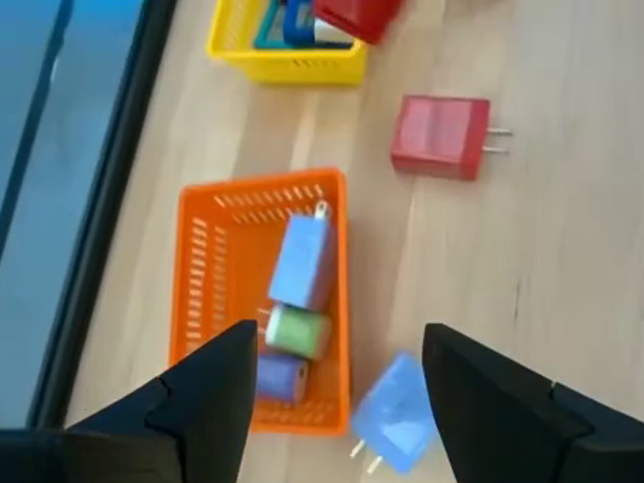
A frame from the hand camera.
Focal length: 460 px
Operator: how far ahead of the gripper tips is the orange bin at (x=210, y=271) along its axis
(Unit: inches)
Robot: Still 8.2 in.
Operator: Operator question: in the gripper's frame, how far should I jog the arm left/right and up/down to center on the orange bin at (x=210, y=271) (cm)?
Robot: The gripper should go 7.2 cm to the left and 6.3 cm down.
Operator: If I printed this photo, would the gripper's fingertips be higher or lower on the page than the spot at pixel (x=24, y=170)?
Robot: The gripper's fingertips are lower in the photo.
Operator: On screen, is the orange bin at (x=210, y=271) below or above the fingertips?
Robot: In the image, the orange bin at (x=210, y=271) is above the fingertips.
